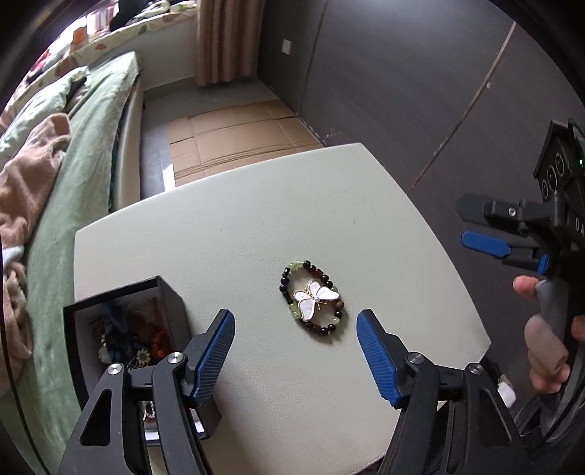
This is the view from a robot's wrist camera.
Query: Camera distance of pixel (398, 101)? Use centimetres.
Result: about 52.0 centimetres
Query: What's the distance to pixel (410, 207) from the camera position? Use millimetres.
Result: about 271 millimetres
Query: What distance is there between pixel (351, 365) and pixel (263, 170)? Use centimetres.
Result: about 23.8 centimetres
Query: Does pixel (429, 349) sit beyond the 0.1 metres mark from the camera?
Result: yes
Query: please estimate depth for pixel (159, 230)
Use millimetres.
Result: about 210 millimetres
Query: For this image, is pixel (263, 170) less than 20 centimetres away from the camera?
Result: no
